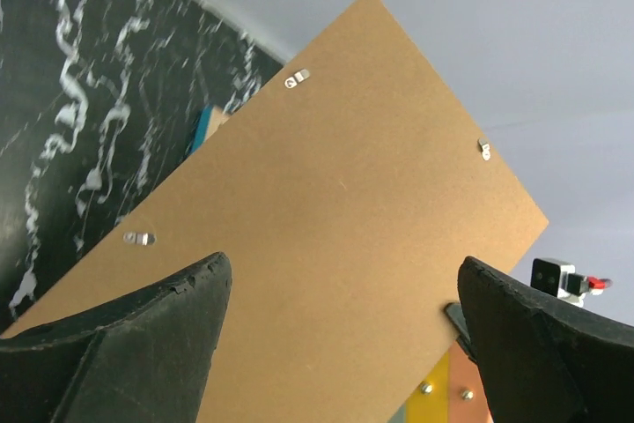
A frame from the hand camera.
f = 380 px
Question: If the hand keeps moving straight where it points, how far until the fingertips are level with the brown sheet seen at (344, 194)? Report lengths in mm. Roughly is fine. Format: JSON
Answer: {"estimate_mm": 147}

